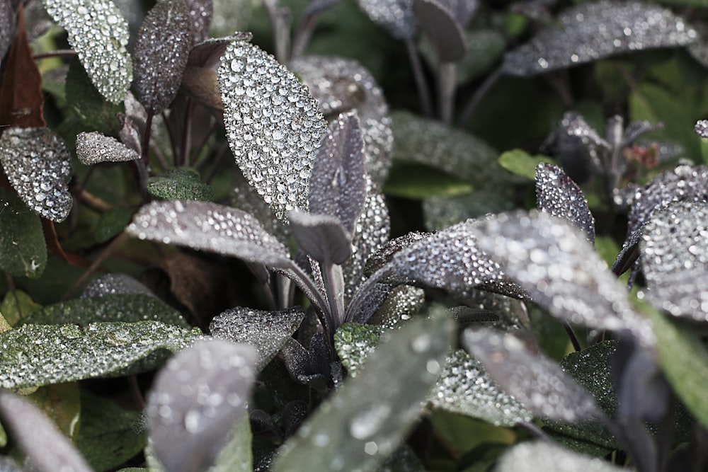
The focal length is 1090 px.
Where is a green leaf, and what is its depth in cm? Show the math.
Pixel: (108, 311)
Opposite edges: (22, 320), (179, 312)
Apparent span = √((179 - 22)² + (320 - 312)²) = 157 px
Real span ≈ 5.2 cm
Distance = focal length × real span / apparent span = 1090 × 5.2 / 157 = 36.1 cm
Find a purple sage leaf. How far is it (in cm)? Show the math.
Pixel: (209, 231)
Opposite edges: (136, 214), (287, 251)
Apparent span = √((287 - 136)² + (251 - 214)²) = 155 px
Real span ≈ 4.1 cm
Distance = focal length × real span / apparent span = 1090 × 4.1 / 155 = 28.8 cm
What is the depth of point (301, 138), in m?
0.339
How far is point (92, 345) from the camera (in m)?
0.317
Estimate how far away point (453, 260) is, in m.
0.310
